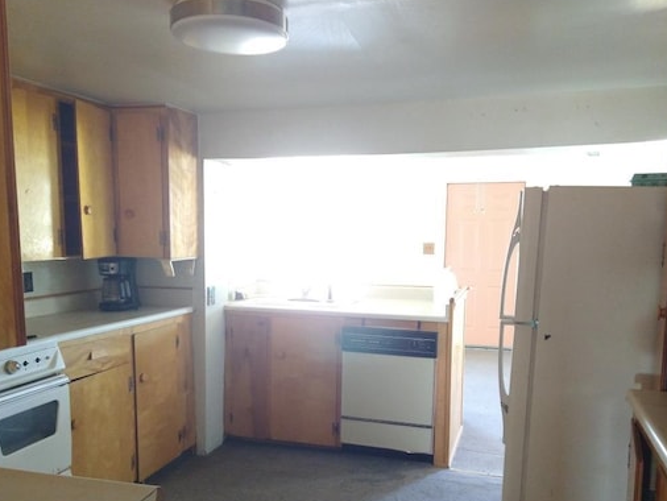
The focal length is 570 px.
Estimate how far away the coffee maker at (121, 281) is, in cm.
349.4
